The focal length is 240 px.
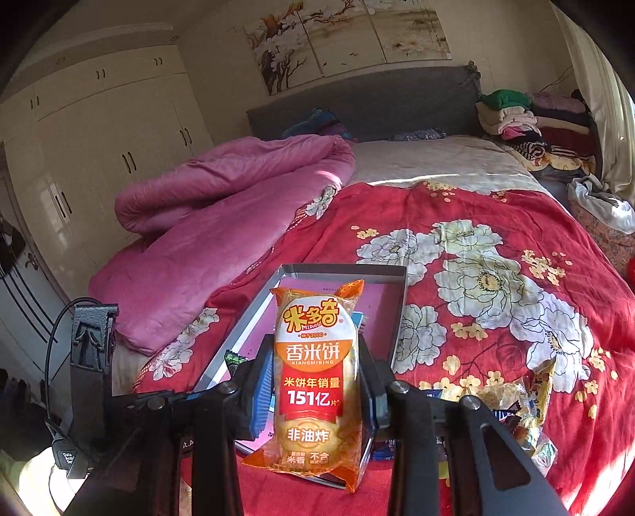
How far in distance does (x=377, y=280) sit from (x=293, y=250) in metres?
0.21

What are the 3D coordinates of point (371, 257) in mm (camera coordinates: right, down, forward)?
(102, -36, 433)

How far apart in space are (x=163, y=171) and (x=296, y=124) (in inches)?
55.11

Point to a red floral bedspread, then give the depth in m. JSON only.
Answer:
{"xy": [496, 285], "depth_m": 0.287}

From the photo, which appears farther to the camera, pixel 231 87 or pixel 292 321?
pixel 231 87

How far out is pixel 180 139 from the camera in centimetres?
205.8

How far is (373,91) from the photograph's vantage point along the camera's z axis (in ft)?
5.03

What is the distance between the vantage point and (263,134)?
210.9 cm

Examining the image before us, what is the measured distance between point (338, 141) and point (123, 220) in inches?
36.04

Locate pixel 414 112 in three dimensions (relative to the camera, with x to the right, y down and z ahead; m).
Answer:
(0.791, -1.306, 1.480)

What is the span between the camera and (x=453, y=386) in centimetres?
21.0

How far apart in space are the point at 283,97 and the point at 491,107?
1.81 metres

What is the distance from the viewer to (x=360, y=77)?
150.7 cm

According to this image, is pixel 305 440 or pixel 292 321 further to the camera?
pixel 292 321

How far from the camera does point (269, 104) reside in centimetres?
193.0

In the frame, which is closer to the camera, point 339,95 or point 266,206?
point 266,206

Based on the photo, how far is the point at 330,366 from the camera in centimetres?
9.6

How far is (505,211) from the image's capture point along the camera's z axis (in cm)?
42.9

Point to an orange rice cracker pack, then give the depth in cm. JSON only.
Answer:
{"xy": [318, 381], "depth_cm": 9.3}
